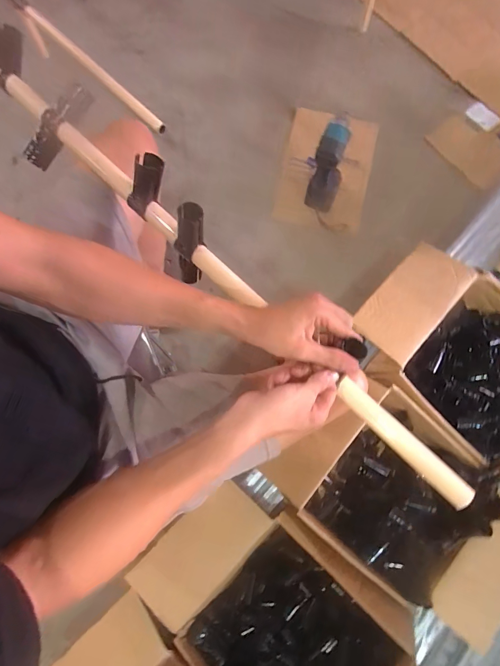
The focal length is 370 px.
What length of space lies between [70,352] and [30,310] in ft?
0.226

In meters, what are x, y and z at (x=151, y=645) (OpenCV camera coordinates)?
(-0.232, 0.741, 0.815)

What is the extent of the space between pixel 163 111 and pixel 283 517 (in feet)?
3.830

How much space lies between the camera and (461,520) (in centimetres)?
63.1

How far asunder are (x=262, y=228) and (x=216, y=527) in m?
0.816

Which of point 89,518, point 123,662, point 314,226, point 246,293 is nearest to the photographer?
point 89,518

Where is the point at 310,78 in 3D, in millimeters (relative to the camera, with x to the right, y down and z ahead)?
(206, -849, 1311)

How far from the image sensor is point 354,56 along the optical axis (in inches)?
51.64

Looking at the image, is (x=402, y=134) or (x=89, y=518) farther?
(x=402, y=134)

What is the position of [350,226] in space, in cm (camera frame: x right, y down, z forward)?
(30.4, -31.0, 111.7)

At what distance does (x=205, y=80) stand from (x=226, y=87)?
0.072 metres

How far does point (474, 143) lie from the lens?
1.208 metres

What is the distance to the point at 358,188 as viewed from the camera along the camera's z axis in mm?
1167

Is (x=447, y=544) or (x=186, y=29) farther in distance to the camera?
(x=186, y=29)

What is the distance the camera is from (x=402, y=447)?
17.06 inches

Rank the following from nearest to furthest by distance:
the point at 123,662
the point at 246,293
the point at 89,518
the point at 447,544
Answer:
1. the point at 89,518
2. the point at 246,293
3. the point at 447,544
4. the point at 123,662

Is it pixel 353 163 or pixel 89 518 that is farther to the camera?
pixel 353 163

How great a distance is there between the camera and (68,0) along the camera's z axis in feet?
4.434

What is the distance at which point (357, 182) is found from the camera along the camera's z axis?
1164 mm

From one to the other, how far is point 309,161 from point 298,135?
104 millimetres

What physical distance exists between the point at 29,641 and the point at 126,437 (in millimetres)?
214

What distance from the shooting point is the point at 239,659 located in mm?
612

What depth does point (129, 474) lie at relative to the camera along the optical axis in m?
0.352
